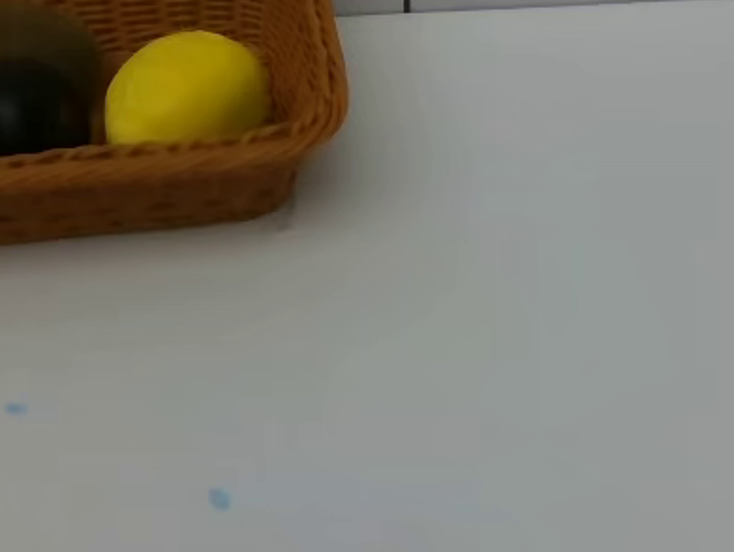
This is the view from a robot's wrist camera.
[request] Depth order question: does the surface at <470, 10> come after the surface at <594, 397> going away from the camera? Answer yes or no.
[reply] Yes
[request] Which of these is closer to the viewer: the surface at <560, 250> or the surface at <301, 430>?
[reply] The surface at <301, 430>
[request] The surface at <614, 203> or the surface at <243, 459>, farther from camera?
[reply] The surface at <614, 203>
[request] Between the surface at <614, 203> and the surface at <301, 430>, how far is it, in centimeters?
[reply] 20.2 centimetres
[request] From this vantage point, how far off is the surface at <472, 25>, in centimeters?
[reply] 67.9 centimetres
